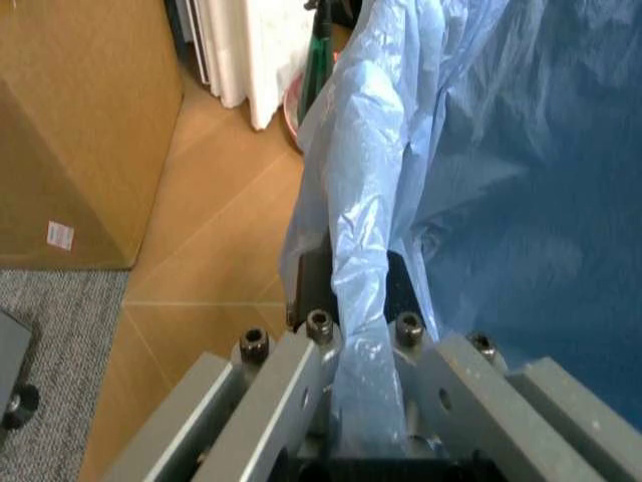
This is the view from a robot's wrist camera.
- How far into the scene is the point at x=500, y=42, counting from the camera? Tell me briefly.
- It's about 18 centimetres away.
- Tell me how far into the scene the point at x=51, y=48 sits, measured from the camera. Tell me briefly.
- I'd estimate 34 centimetres.
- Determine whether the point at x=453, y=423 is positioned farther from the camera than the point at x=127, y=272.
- no
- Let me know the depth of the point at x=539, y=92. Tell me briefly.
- About 19 centimetres from the camera.
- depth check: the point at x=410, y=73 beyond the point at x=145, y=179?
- no
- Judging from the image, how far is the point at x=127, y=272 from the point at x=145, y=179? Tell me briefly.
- It's about 12 centimetres.
